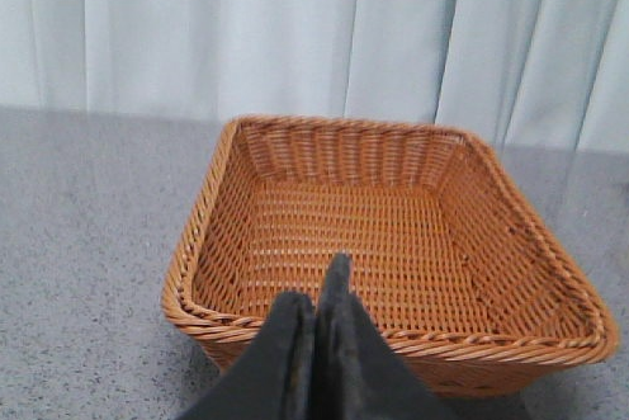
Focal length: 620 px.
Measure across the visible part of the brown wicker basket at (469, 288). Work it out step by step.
True size: about 24.4 cm
Edge pixels: (186, 229), (585, 278)
Size in pixels = sqrt((585 - 186)^2 + (278 - 229)^2) = 402 px
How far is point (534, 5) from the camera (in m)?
0.729
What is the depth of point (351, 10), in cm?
72.3
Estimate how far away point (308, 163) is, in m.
0.598
